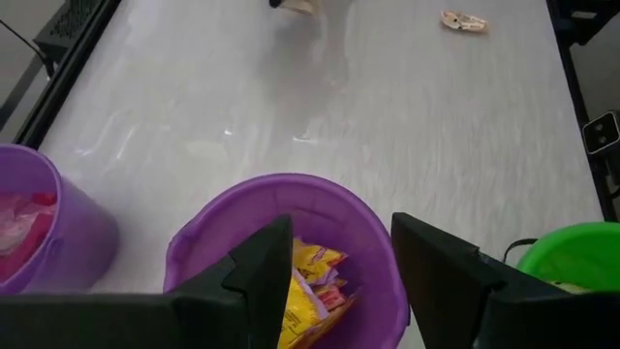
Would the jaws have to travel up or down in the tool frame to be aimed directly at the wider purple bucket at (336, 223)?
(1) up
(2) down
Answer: 2
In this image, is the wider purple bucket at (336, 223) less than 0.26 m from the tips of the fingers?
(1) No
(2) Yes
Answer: 2
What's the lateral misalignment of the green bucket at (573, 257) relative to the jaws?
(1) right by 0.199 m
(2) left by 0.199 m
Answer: 1
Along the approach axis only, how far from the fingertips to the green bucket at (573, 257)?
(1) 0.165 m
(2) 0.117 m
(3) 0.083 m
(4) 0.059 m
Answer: 2
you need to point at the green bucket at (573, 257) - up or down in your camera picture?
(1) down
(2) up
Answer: 1
